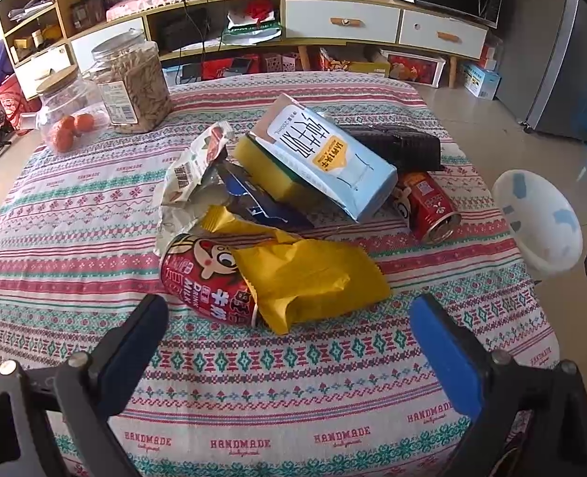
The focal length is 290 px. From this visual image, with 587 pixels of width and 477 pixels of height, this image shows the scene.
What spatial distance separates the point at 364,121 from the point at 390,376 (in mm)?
334

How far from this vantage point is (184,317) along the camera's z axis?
8.78 inches

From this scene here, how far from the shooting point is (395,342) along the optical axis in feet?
0.69

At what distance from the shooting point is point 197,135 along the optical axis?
355mm

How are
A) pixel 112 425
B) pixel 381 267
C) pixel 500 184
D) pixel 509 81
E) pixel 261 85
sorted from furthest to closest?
pixel 509 81, pixel 261 85, pixel 500 184, pixel 381 267, pixel 112 425

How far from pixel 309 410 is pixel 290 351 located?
0.05 meters

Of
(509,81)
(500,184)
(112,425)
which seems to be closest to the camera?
(112,425)

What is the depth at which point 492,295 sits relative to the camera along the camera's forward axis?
22.9cm

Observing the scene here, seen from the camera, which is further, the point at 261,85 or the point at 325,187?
the point at 261,85

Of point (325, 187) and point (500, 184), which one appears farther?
point (500, 184)

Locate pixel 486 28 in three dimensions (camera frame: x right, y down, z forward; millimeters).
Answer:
(900, -934, 832)

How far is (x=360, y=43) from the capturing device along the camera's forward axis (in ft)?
3.15

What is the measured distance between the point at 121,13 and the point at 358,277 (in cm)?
126.2

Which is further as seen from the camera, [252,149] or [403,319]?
[252,149]

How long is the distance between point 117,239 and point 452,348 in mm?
297

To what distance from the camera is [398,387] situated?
18.8cm

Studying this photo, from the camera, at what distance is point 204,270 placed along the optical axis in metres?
0.20

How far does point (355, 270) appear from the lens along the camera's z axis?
0.701ft

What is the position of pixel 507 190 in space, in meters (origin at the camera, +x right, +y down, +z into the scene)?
(0.350, -0.070, 0.374)

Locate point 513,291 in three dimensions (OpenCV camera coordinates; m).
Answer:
(0.230, 0.061, 0.236)

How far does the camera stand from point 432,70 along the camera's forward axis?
107.7 centimetres

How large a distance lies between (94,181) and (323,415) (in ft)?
1.21

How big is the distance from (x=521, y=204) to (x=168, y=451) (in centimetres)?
58.5
